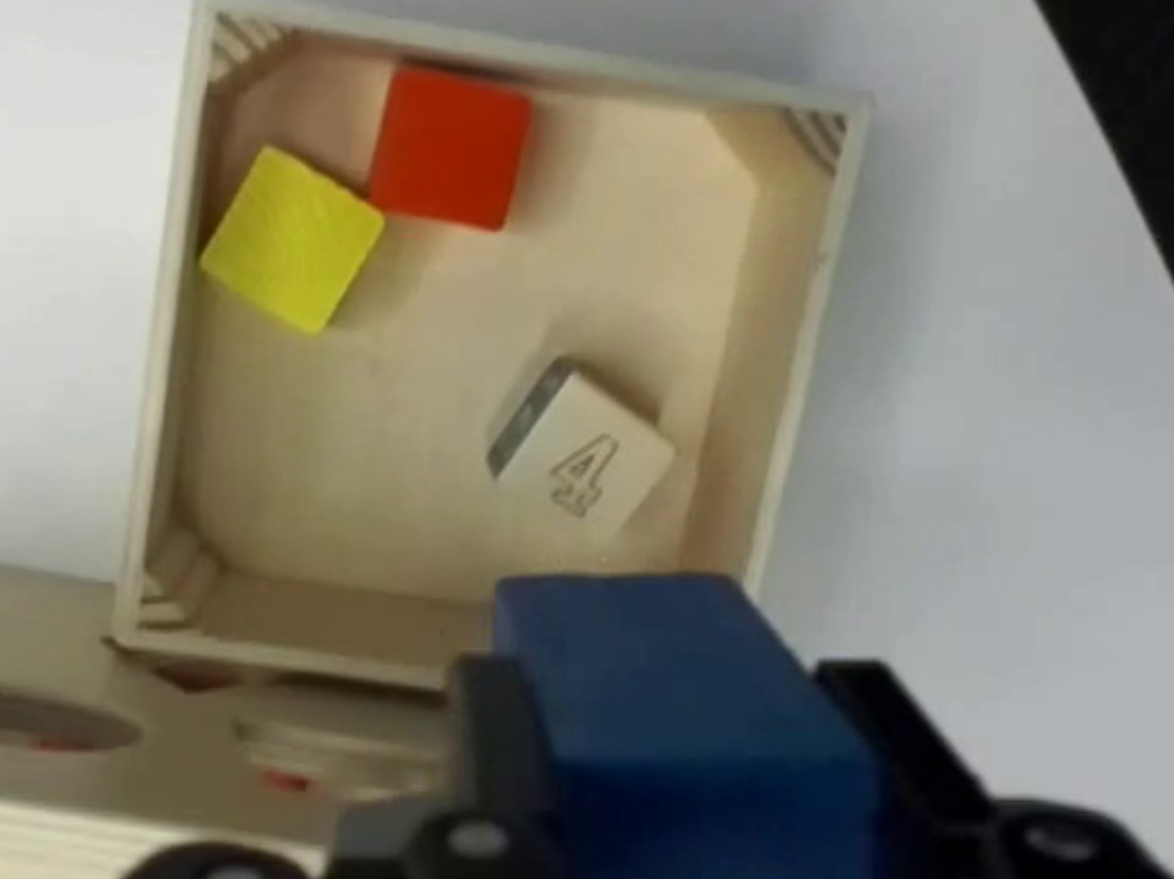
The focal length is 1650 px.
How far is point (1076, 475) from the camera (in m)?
0.398
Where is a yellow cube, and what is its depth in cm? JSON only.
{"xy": [293, 241], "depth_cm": 35.0}
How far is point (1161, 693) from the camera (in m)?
0.412
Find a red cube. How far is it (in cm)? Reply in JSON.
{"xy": [455, 151], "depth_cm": 34.8}
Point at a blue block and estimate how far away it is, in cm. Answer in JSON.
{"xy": [711, 801], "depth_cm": 14.3}
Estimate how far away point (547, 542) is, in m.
0.400
